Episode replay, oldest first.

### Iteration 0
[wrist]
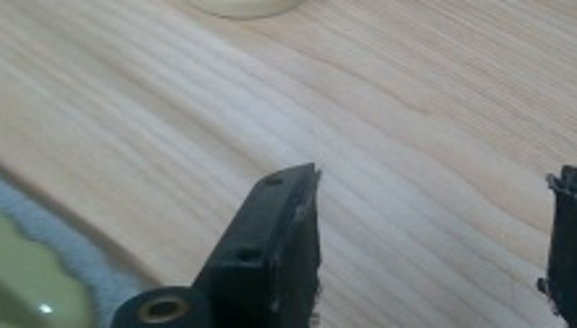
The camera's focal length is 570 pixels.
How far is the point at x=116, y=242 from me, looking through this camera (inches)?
The distance from the camera to the point at x=116, y=242 comes out to 7.4 in.
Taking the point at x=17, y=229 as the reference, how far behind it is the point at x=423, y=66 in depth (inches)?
From the camera, the point at x=423, y=66 is more distant than the point at x=17, y=229 by 2.1 in.
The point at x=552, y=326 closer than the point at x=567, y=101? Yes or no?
Yes.

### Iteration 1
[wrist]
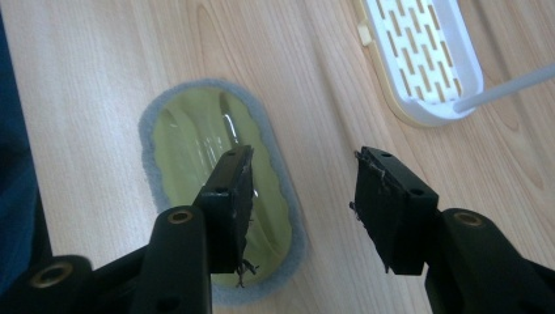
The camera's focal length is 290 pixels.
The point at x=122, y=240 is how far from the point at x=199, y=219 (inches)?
The point at x=199, y=219 and the point at x=122, y=240 are 5.3 in apart.
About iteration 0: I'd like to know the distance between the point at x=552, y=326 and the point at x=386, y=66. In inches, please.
A string stretched from the point at x=552, y=326 to the point at x=386, y=66 would measure 4.4 in.
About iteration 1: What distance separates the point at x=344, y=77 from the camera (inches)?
The z-distance from the camera to the point at x=344, y=77 is 8.5 in.

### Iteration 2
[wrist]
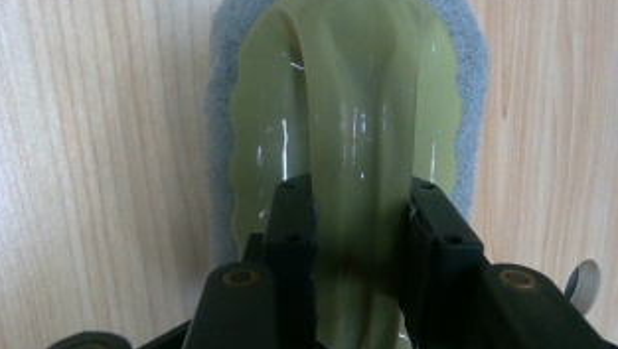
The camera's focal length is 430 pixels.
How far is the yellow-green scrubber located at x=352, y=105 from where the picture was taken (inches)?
Measured from the camera, the yellow-green scrubber located at x=352, y=105 is 3.4 in away.
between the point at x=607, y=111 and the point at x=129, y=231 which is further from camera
Out of the point at x=607, y=111 and the point at x=129, y=231, the one further from the camera is the point at x=607, y=111.
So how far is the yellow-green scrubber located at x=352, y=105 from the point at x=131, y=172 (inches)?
The segment joining the yellow-green scrubber located at x=352, y=105 and the point at x=131, y=172 has a length of 4.1 in.
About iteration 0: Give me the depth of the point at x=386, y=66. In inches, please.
The distance from the camera to the point at x=386, y=66 is 8.6 in.
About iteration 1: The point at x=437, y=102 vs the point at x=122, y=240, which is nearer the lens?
Between the point at x=437, y=102 and the point at x=122, y=240, the one that comes first in depth is the point at x=122, y=240.
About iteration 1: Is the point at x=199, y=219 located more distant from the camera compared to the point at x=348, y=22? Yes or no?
No.
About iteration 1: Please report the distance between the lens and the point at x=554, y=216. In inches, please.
Measured from the camera, the point at x=554, y=216 is 9.0 in away.
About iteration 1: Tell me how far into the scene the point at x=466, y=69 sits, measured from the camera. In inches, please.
The range from the camera to the point at x=466, y=69 is 8.4 in.
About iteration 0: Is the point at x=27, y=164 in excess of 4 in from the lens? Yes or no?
Yes.
